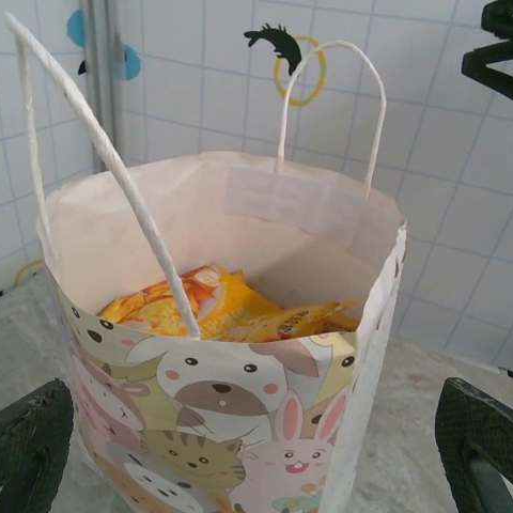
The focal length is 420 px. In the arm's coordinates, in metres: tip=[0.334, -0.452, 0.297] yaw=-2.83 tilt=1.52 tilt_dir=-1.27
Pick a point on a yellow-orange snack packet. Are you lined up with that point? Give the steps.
Yellow-orange snack packet: at (224, 304)
Spot straight below the gripper: below the picture
Gap right in the picture ≈ -0.008 m
Gap up in the picture ≈ 0.184 m
Picture right, in the arm's axes = (cos(yaw), sin(yaw)) = (cos(-2.83), sin(-2.83)) = (-0.952, -0.307)
Picture up, in the arm's axes = (-sin(yaw), cos(yaw)) = (0.307, -0.952)
Move = gap right · picture right + gap up · picture up = -0.008 · (-0.952, -0.307) + 0.184 · (0.307, -0.952) = (0.064, -0.173) m
New position = tip + move = (0.334, -0.452) + (0.064, -0.173) = (0.398, -0.625) m
Length of the move = √(0.064² + (-0.173)²) = 0.184 m
Lined up (within 0.02 m)? 0.184 ≥ 0.02, so no
